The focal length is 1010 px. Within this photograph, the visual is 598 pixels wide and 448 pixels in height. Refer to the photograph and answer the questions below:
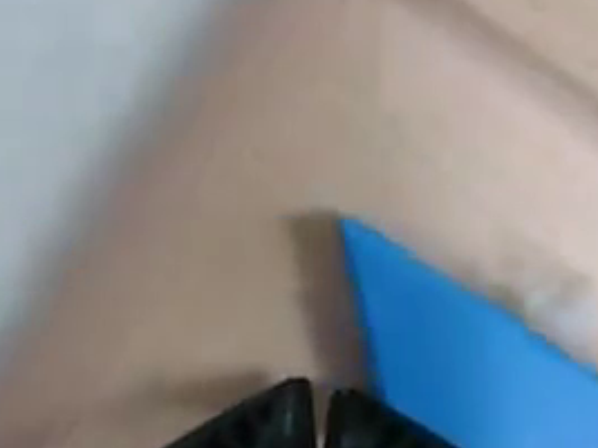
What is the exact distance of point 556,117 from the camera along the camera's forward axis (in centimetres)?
12.4

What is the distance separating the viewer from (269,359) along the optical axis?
12.9cm

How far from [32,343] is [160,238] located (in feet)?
0.07

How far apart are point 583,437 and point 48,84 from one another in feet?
0.26

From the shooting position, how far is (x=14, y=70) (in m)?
0.13

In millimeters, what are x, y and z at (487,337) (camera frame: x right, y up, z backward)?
(23, -14, -121)

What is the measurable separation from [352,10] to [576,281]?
4.3 centimetres

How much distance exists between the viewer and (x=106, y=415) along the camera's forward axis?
130 millimetres

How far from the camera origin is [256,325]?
128 mm

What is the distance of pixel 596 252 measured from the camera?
125mm

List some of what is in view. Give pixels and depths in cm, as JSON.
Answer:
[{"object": "wooden tray", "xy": [169, 281], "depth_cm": 12.8}, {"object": "light blue triangle", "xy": [489, 370], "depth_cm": 12.1}]

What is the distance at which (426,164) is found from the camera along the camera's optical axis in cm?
12.5

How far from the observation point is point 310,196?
0.13 meters

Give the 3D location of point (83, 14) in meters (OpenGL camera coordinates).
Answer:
(-0.026, 0.026, -0.127)

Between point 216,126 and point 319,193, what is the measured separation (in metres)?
0.01
